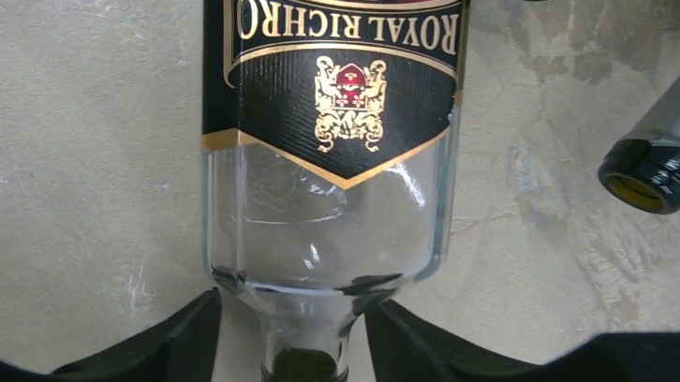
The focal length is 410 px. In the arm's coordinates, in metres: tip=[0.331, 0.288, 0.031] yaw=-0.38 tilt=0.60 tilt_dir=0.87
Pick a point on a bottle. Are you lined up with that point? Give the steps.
Bottle: at (643, 170)
Going straight down, the gripper lands at: (293, 297)
Gap right in the image ~ 0.116 m
Gap up in the image ~ 0.045 m
Image right, in the arm's axes = (cos(yaw), sin(yaw)) = (cos(-0.38), sin(-0.38)) = (0.929, -0.371)
Image up, in the arm's axes = (-sin(yaw), cos(yaw)) = (0.371, 0.929)
Move = gap right * image right + gap up * image up = 0.116 * (0.929, -0.371) + 0.045 * (0.371, 0.929) = (0.124, -0.001) m
Target = tip + move = (0.331, 0.288) + (0.124, -0.001) = (0.455, 0.287) m
Length of the move = sqrt(0.124**2 + (-0.001)**2) = 0.124 m
Lined up (within 0.02 m)? 0.124 >= 0.02, so no
